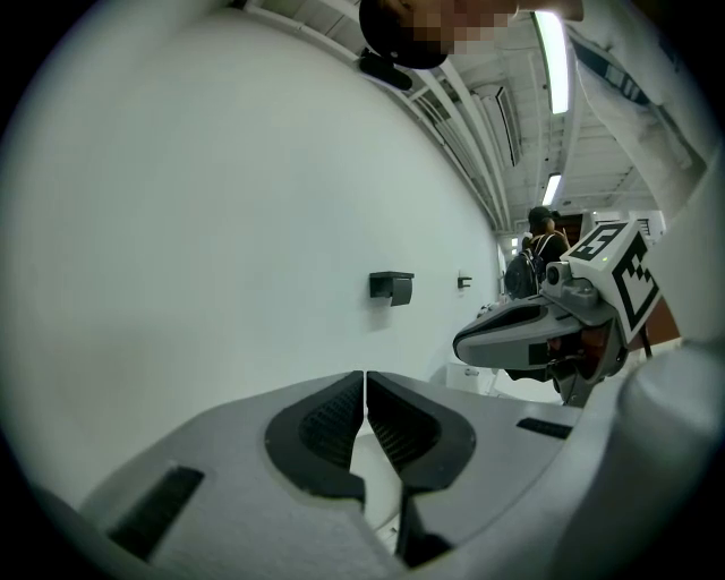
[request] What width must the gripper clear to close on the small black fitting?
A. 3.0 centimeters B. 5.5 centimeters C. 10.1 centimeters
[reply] C.
